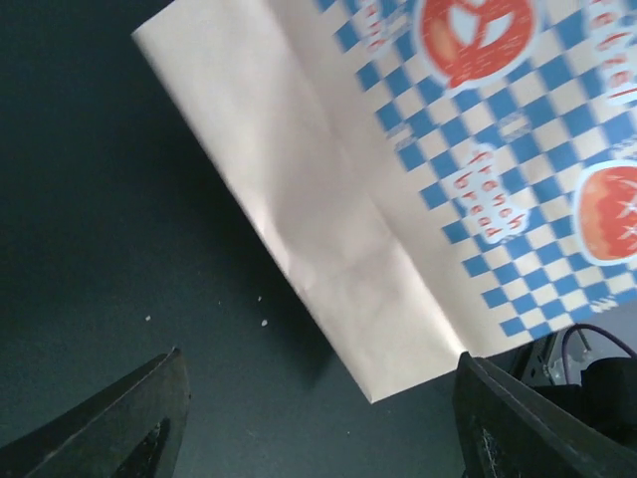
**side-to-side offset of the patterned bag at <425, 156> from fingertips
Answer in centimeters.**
Just about 4.9 cm to the right.

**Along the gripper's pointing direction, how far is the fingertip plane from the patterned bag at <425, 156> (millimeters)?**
That'd be 117 mm.

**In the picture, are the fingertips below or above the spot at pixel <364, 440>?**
The fingertips appear above the spot at pixel <364, 440> in the picture.

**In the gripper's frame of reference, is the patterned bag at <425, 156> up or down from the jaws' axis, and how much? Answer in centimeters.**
Move 2.7 cm up.

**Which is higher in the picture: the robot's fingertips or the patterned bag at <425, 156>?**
The patterned bag at <425, 156> is higher in the picture.

